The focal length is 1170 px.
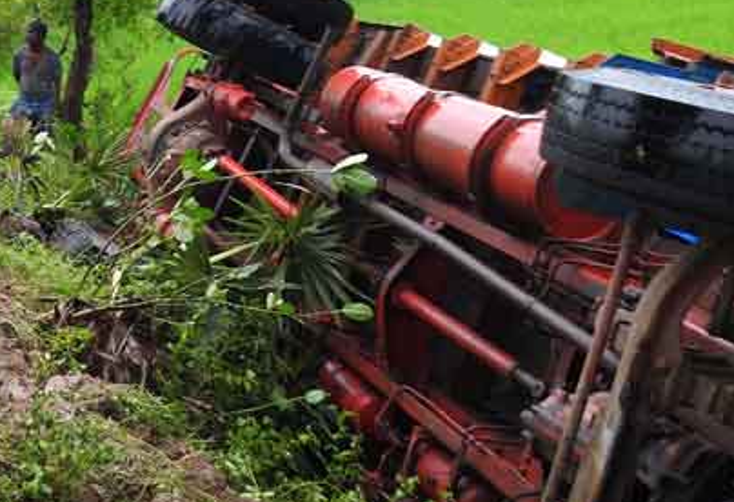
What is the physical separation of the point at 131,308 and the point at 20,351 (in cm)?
75

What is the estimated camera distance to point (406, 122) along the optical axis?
511 centimetres

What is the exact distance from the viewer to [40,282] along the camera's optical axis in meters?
5.82

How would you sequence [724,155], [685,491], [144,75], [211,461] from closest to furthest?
[724,155], [685,491], [211,461], [144,75]

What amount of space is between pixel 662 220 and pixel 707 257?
0.14 meters

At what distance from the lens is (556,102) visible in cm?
309

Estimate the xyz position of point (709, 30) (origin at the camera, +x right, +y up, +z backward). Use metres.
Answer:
(4.30, 2.79, -15.51)

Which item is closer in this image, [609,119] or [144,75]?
[609,119]

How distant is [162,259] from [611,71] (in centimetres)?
307

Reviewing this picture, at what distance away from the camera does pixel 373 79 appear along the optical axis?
5684mm

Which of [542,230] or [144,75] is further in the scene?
[144,75]

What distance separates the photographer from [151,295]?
573cm

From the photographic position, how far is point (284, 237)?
5617mm

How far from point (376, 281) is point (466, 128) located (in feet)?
3.46

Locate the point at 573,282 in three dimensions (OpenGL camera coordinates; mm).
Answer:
(724, -115, -4249)

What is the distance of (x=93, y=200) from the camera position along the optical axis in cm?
735

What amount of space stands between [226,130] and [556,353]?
335 cm

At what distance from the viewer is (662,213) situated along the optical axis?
2.81 metres

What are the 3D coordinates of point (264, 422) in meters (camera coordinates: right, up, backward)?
(-0.48, -0.81, -5.44)

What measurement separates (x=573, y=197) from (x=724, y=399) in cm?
72

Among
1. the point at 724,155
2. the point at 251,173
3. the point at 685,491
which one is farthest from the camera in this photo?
the point at 251,173

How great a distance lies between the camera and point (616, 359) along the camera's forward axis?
3729 mm

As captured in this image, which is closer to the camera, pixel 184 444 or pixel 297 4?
pixel 184 444
